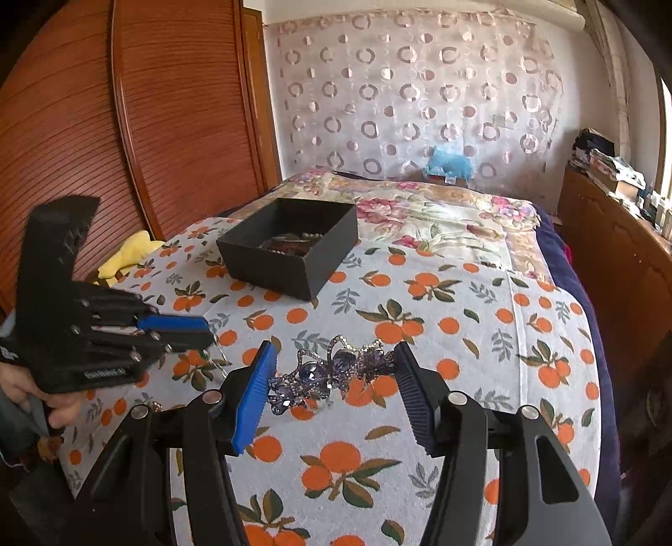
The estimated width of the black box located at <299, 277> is 0.157 metres.
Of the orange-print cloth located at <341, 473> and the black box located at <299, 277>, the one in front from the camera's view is the orange-print cloth.
